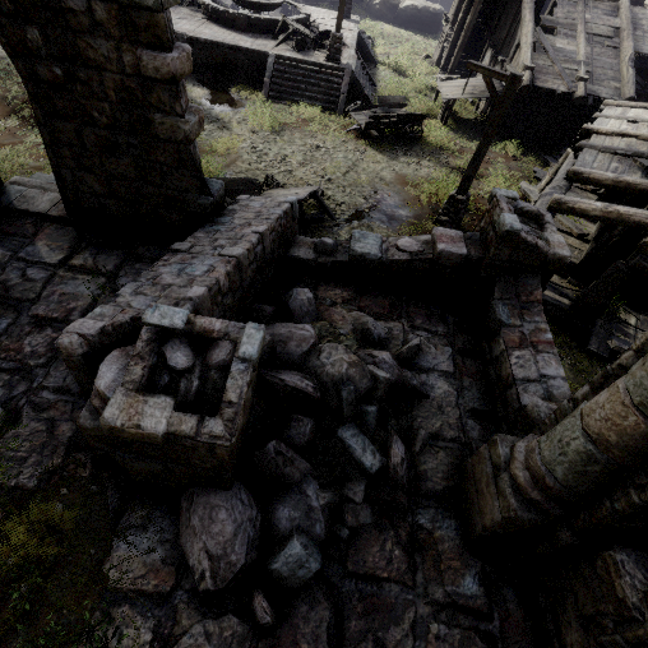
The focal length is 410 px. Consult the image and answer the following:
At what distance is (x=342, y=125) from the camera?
727 inches

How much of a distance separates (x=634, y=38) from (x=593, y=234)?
12926mm

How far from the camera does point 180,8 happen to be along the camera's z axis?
854 inches

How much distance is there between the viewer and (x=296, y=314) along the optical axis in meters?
7.48

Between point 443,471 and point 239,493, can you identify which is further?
point 443,471

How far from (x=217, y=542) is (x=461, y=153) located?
61.7 ft

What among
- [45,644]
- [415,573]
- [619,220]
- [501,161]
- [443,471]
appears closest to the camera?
[45,644]

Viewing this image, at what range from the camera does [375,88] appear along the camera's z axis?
2263 centimetres

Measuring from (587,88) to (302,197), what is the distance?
15918 mm

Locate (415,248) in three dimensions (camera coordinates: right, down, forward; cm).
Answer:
(182, -154, 823)

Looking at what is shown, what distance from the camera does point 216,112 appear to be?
17.1 m

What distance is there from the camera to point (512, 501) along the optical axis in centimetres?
481

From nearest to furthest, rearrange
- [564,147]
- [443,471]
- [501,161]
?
[443,471]
[501,161]
[564,147]

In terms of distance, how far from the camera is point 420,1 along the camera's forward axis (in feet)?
107

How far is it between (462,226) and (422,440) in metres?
9.84

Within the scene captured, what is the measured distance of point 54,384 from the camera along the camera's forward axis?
5964mm

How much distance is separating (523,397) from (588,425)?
2326mm

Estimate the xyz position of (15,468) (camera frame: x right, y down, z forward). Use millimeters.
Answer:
(-3945, 1845, 5145)

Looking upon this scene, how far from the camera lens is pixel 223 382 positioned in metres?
4.51

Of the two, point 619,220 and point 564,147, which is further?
point 564,147

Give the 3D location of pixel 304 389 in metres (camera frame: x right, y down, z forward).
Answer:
(-0.29, 0.94, 5.94)

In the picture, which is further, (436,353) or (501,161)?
(501,161)

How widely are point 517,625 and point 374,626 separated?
5.77ft
